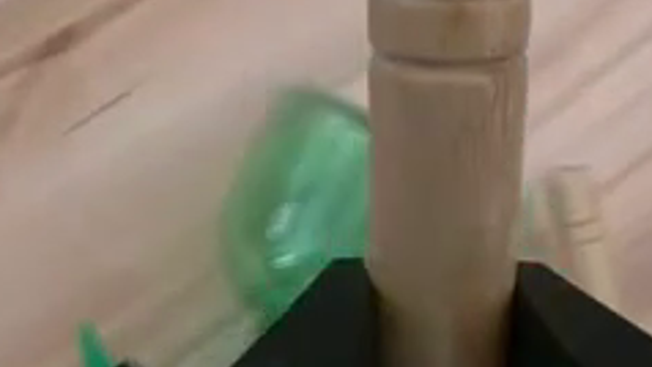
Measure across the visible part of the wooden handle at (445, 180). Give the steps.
True size ≈ 1.5 cm
Opposite edges: (372, 179), (517, 181)
Apparent size = √((517 − 372)² + (181 − 179)²) = 145 px
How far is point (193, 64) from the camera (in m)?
0.320
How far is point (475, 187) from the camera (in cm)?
9.0
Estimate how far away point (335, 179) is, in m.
0.248
